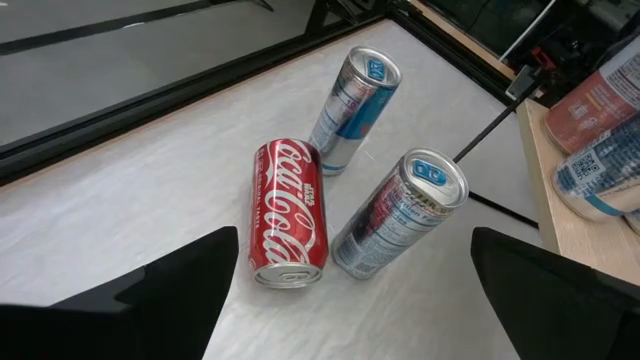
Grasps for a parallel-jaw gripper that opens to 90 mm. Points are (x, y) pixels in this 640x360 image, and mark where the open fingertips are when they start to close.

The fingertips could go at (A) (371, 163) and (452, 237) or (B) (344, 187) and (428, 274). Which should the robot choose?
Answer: A

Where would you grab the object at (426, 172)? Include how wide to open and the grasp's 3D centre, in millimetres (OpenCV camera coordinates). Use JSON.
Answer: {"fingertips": [[377, 164], [448, 235]], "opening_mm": 75, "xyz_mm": [67, 12, 245]}

